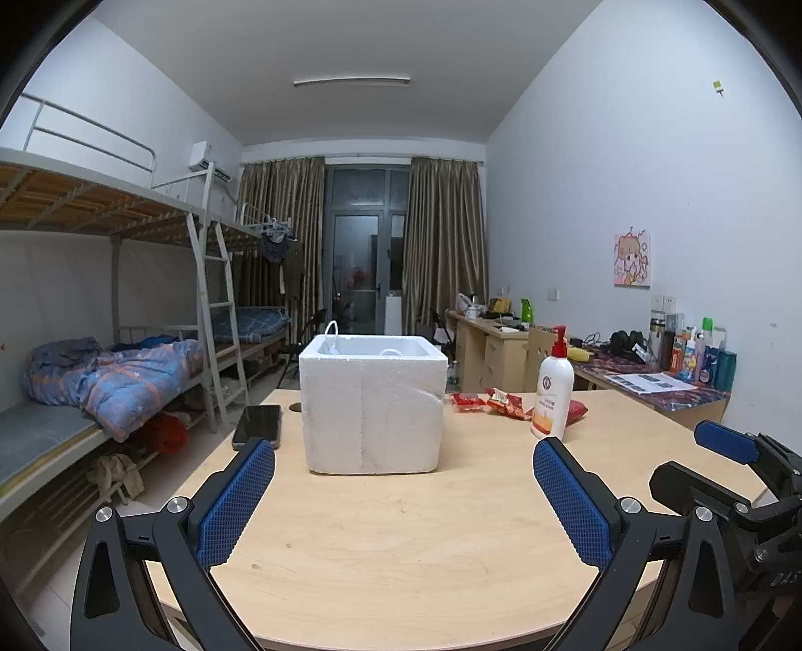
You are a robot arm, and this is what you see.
Taking x to grow rightward, would the offset dx = x_centre - x_object for the phone at column 260, row 421 be negative or positive?
positive
Assuming grippers parked at each side edge of the image and the closer one picks things up, will the left gripper pick up the phone at column 260, row 421?
yes
